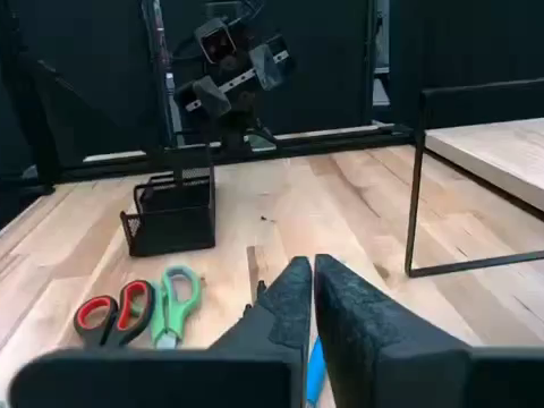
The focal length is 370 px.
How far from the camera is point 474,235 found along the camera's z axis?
422 mm

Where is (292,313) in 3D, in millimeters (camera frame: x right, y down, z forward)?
(4, 21, 68)

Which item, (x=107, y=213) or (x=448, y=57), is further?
(x=448, y=57)

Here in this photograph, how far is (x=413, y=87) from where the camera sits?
1.514m

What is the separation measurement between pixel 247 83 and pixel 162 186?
240mm

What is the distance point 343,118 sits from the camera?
1520 mm

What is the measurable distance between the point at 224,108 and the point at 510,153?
36.2 cm

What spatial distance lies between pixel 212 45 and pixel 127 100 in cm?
97.2

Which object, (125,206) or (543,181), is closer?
(543,181)

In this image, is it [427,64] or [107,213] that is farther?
[427,64]

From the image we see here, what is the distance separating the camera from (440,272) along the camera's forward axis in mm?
365

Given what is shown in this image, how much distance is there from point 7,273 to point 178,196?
24.9 cm

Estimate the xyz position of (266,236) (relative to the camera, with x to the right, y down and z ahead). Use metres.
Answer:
(-0.007, 0.041, 0.461)

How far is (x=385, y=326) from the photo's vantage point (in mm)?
63

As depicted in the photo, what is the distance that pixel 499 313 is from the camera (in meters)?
0.308

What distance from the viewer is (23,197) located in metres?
0.753

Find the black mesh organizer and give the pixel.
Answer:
(171, 213)

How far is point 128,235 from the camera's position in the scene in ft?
1.522
